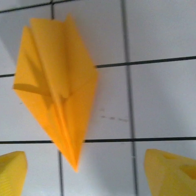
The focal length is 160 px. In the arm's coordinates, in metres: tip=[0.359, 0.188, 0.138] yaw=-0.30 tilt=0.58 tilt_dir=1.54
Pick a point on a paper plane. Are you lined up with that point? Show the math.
Paper plane: at (56, 94)
Spot straight below the gripper: (100, 133)
Offset right in the picture ≈ -0.050 m
Offset up in the picture ≈ 0.051 m
Picture right, in the arm's axes = (cos(yaw), sin(yaw)) = (cos(-0.30), sin(-0.30)) = (0.955, -0.296)
Picture up, in the arm's axes = (-sin(yaw), cos(yaw)) = (0.296, 0.955)
Move = offset right × picture right + offset up × picture up = -0.050 × (0.955, -0.296) + 0.051 × (0.296, 0.955) = (-0.033, 0.064) m
Target = tip + move = (0.359, 0.188) + (-0.033, 0.064) = (0.326, 0.252) m
Length of the move = √((-0.033)² + 0.064²) = 0.072 m
Lined up (within 0.02 m)? 0.072 ≥ 0.02, so no
